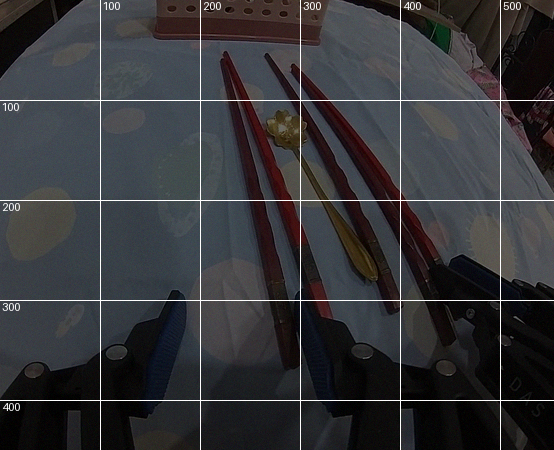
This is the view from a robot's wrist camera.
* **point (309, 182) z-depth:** 16.8cm
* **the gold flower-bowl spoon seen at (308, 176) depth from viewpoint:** 17.1cm
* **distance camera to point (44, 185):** 13.0cm
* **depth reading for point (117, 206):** 13.5cm
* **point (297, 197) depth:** 16.1cm
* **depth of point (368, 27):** 37.3cm
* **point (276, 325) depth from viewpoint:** 12.1cm
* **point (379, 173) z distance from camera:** 18.2cm
